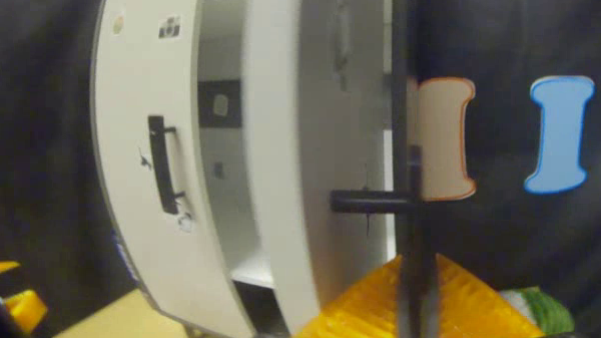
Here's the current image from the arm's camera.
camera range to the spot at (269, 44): 10.8 cm
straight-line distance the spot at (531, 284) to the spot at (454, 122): 57.4 cm
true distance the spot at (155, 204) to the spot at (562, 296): 102.5 cm
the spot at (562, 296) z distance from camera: 64.6 cm
